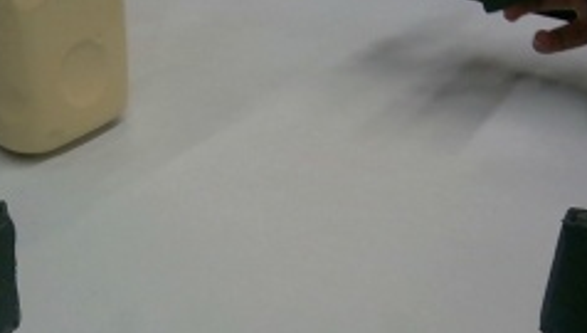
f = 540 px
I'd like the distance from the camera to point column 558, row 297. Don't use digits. nine centimetres
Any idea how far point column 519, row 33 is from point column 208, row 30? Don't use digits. twenty-nine centimetres
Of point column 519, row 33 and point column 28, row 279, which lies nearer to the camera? point column 28, row 279
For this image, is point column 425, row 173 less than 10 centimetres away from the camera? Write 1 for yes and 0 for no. 0
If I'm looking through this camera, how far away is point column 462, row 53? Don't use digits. forty-seven centimetres
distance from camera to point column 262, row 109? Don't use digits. thirty-five centimetres
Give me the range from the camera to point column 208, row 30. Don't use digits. forty-five centimetres
